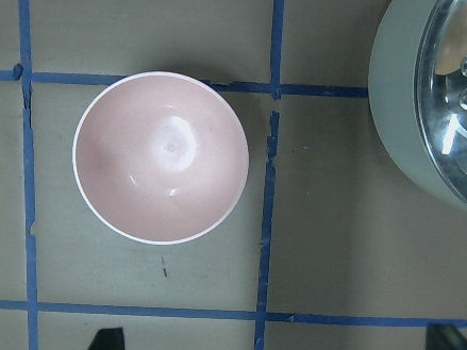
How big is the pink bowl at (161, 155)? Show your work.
Physical span ≈ 14.8 cm
Opposite edges: (98, 96), (222, 220)
Apparent span = √((222 - 98)² + (220 - 96)²) = 175 px
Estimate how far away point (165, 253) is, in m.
0.506
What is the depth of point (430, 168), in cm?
37.1
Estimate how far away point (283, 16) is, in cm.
46.2
